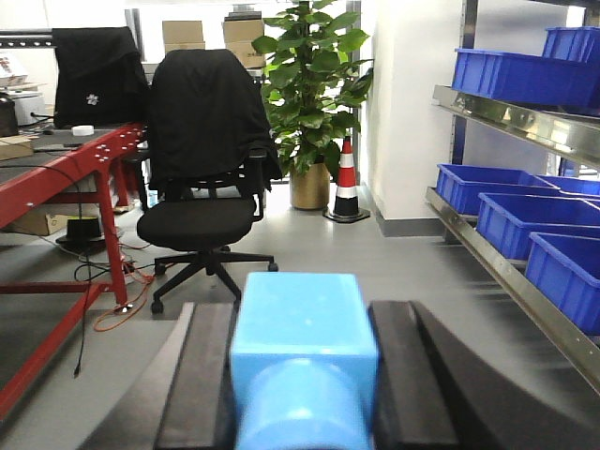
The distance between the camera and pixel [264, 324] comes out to 9.1 cm.
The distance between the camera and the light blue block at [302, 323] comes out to 9.2 cm.
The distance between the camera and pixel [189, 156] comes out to 218.2 cm.
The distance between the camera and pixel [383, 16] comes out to 248.5 cm.
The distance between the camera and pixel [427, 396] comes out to 8.1 cm.
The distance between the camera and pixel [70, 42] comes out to 197.0 cm.
